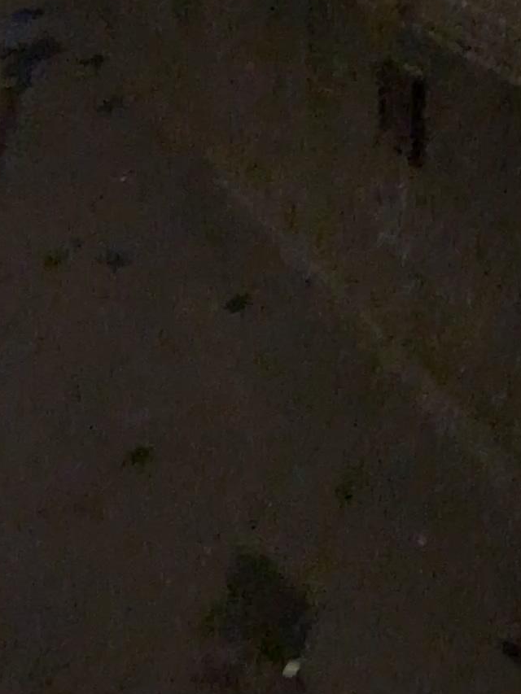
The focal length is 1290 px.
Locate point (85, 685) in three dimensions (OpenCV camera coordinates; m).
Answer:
(-0.22, 0.43, 1.65)

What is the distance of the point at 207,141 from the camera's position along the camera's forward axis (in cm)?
276

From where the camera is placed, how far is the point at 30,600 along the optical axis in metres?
1.79

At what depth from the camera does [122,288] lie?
2492 millimetres

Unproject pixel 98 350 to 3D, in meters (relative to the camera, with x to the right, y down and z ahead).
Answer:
(-0.29, 0.01, 2.32)

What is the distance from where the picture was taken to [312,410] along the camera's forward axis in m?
2.11

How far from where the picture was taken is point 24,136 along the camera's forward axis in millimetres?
3129

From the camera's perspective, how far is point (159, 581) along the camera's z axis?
180 cm

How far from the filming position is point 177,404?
215 centimetres

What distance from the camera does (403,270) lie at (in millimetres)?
2035

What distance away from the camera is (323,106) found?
2.18 m

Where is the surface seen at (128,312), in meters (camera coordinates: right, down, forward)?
(-0.24, -0.06, 2.41)
